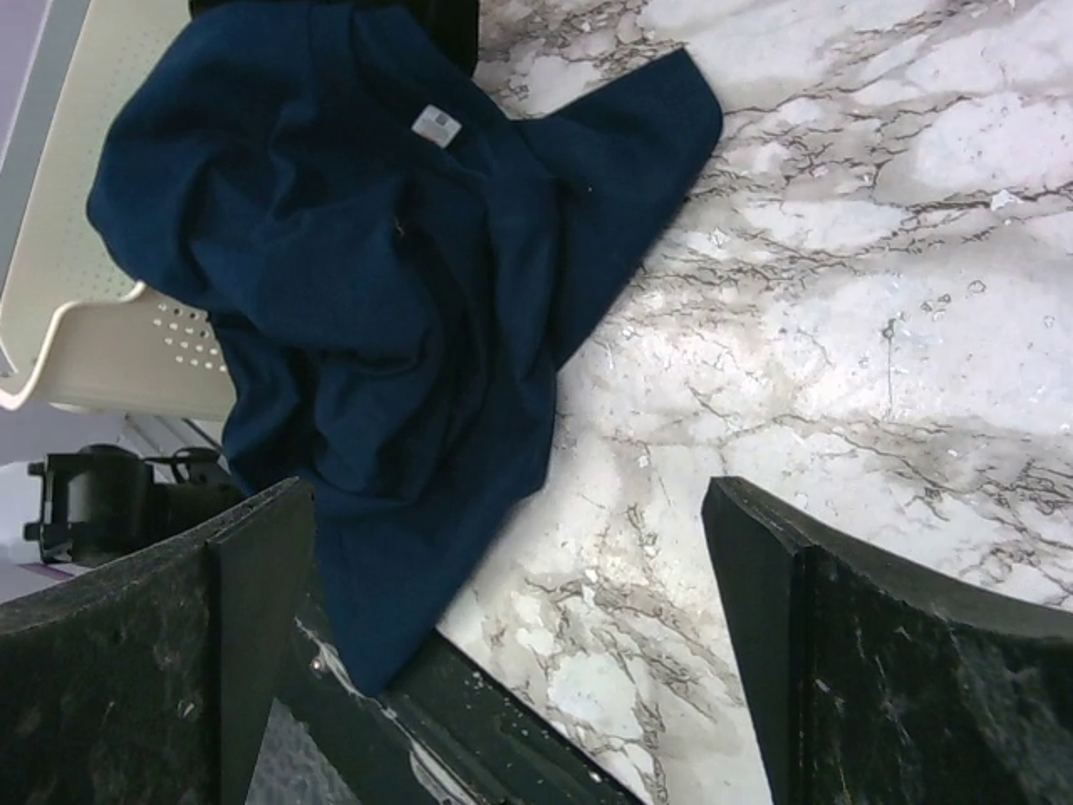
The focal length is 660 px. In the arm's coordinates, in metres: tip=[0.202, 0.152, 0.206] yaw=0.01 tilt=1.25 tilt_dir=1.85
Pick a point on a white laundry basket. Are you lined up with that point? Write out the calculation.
White laundry basket: pixel (91, 339)
Spot straight below the gripper: (787, 537)
Gap right in the image: about -0.337 m
Gap up in the image: about 0.122 m
Image right, in the arm's axes = (cos(yaw), sin(yaw)) = (cos(0.01), sin(0.01)) = (1.000, 0.010)
Image up, in the arm's axes = (-sin(yaw), cos(yaw)) = (-0.010, 1.000)
Move = gap right * image right + gap up * image up = -0.337 * (1.000, 0.010) + 0.122 * (-0.010, 1.000) = (-0.338, 0.119) m
New position = tip + move = (0.202, 0.152) + (-0.338, 0.119) = (-0.136, 0.271) m
Length of the move = sqrt((-0.338)^2 + 0.119^2) = 0.358 m
Lined up (within 0.02 m)? 0.358 >= 0.02, so no
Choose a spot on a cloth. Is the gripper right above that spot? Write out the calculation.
Cloth: pixel (399, 285)
Spot straight below the gripper: (787, 537)
Gap right in the image: about -0.155 m
Gap up in the image: about 0.133 m
Image right, in the arm's axes = (cos(yaw), sin(yaw)) = (cos(0.01), sin(0.01)) = (1.000, 0.010)
Image up, in the arm's axes = (-sin(yaw), cos(yaw)) = (-0.010, 1.000)
Move = gap right * image right + gap up * image up = -0.155 * (1.000, 0.010) + 0.133 * (-0.010, 1.000) = (-0.156, 0.131) m
New position = tip + move = (0.202, 0.152) + (-0.156, 0.131) = (0.046, 0.283) m
Length of the move = sqrt((-0.156)^2 + 0.131^2) = 0.204 m
Lined up (within 0.02 m)? 0.204 >= 0.02, so no
